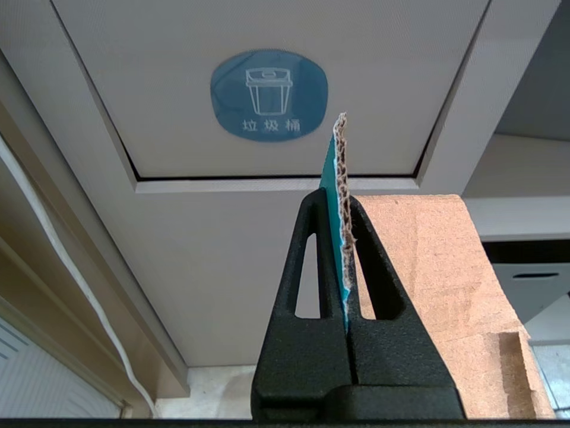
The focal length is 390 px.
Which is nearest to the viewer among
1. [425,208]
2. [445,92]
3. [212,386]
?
[425,208]

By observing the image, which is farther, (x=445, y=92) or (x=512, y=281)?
(x=512, y=281)

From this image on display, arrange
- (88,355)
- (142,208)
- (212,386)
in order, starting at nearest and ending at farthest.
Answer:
(142,208)
(88,355)
(212,386)

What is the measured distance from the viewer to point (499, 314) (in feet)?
0.447

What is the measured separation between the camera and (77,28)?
11.14 inches

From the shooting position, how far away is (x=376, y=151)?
0.385m

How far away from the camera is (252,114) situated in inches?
13.67

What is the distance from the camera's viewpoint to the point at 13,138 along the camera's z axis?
0.326 m

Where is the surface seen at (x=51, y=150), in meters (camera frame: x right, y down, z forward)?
(-0.229, -0.062, 0.382)

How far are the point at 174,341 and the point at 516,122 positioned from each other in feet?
2.412

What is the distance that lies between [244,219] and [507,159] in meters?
0.414

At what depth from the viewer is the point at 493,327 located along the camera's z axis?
133 millimetres

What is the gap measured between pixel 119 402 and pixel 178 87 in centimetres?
66.0

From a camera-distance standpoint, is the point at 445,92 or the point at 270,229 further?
the point at 270,229

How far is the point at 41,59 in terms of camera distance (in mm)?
307

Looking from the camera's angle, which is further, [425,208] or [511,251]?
[511,251]

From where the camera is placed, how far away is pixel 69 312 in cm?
53.6

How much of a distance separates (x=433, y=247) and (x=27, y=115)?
1.184ft

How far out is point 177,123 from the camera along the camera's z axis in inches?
14.18

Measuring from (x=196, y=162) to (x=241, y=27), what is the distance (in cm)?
16.2

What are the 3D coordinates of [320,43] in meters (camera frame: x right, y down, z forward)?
(0.027, -0.128, 0.289)

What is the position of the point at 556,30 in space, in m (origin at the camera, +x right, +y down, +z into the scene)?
(0.347, -0.234, 0.480)

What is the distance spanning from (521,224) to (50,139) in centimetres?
56.0
